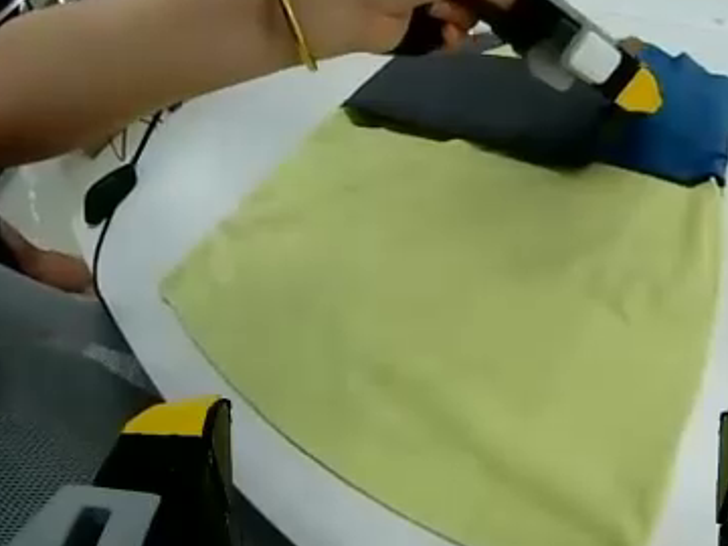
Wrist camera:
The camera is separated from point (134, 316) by 0.344 m.
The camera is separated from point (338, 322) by 0.255 m.
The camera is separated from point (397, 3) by 0.146 m.
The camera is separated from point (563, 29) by 0.151 m.
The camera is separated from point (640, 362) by 0.169 m.
